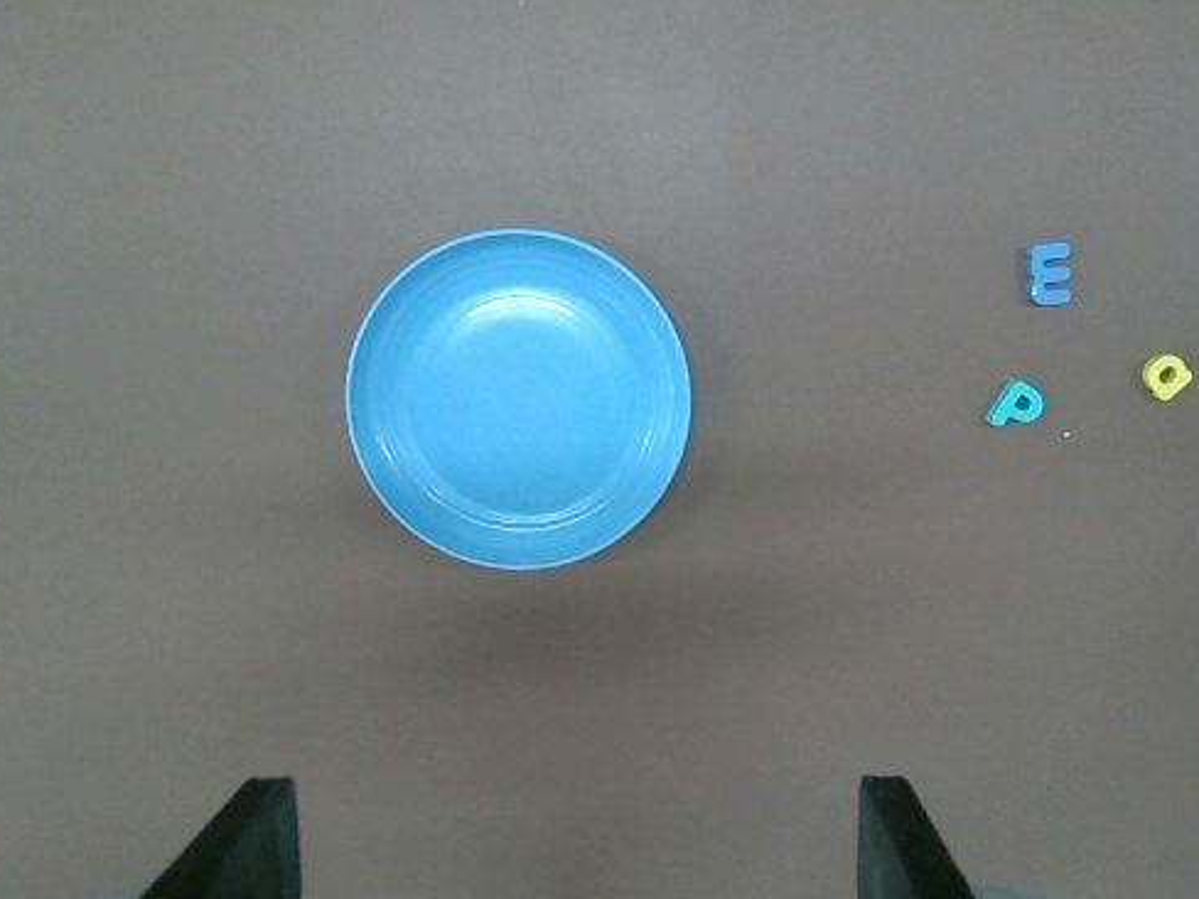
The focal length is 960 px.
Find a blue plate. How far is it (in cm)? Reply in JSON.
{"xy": [517, 384], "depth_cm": 56.6}
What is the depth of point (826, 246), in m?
0.56
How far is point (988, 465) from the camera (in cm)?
59.5
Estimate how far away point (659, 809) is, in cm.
62.5
